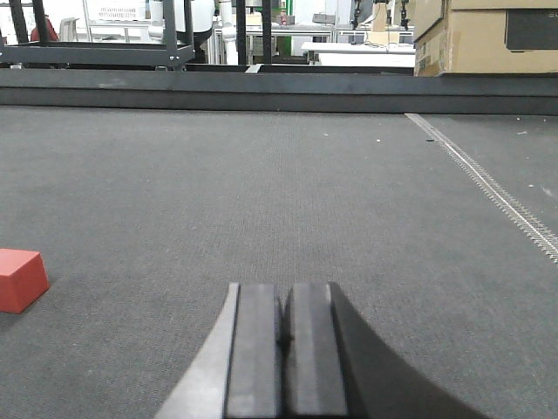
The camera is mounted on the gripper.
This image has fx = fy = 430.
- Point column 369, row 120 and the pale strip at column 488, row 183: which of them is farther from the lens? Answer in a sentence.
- Between the pale strip at column 488, row 183 and point column 369, row 120, the one that lies farther from the camera is point column 369, row 120.
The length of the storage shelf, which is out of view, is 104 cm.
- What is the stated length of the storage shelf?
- 104 cm
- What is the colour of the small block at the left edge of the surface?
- Red
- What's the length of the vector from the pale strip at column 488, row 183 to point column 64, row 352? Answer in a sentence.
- From the pale strip at column 488, row 183 to point column 64, row 352 it is 20.9 inches.
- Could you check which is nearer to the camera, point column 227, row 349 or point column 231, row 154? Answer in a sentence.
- In this photo, of point column 227, row 349 and point column 231, row 154, the one closer to the camera is point column 227, row 349.
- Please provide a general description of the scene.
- A wide, dark grey surface fills most of the view, with a red block at its left edge and a pale strip running along its right side. The dark fingers of a gripper extend into the view from the bottom. Beyond the raised far edge of the surface, a cardboard box and a cluttered indoor workspace are visible.
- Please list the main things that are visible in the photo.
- Gripper fingers, red block, dark grey surface, pale strip, cardboard box, dark metal frame, white table
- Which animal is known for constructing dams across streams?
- The beaver
